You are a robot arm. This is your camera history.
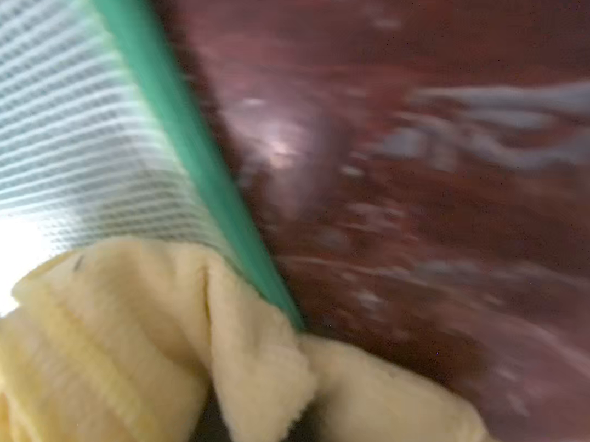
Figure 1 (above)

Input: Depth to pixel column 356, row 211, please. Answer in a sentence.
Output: From the look of it, pixel column 356, row 211 is 2.9 inches from the camera.
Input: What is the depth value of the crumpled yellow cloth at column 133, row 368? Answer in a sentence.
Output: The distance from the camera to the crumpled yellow cloth at column 133, row 368 is 3.0 inches.
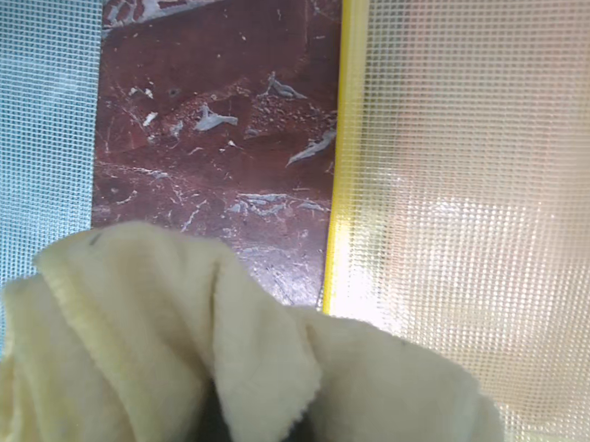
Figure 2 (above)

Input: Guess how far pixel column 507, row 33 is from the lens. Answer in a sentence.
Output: From the look of it, pixel column 507, row 33 is 7.6 inches from the camera.
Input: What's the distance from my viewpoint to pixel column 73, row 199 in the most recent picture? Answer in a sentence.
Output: The camera is separated from pixel column 73, row 199 in the most recent picture by 8.9 inches.
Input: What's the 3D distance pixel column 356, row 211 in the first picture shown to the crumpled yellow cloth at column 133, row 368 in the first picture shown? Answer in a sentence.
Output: Between pixel column 356, row 211 in the first picture shown and the crumpled yellow cloth at column 133, row 368 in the first picture shown, the distance is 2.1 inches.
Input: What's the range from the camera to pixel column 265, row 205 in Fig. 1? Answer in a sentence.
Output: Along the camera's viewing axis, pixel column 265, row 205 in Fig. 1 is 3.1 inches out.
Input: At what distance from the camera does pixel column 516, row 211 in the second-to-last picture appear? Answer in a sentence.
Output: The distance from the camera to pixel column 516, row 211 in the second-to-last picture comes out to 2.6 inches.
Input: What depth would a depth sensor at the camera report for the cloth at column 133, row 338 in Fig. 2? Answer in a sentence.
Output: Along the camera's viewing axis, the cloth at column 133, row 338 in Fig. 2 is 3.0 inches out.
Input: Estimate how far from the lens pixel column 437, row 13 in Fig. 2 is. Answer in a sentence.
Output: Pixel column 437, row 13 in Fig. 2 has a depth from the camera of 7.5 inches.
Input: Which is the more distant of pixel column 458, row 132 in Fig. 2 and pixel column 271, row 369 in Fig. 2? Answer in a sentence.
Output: Comparing pixel column 458, row 132 in Fig. 2 with pixel column 271, row 369 in Fig. 2, the object at greater depth is pixel column 458, row 132 in Fig. 2.
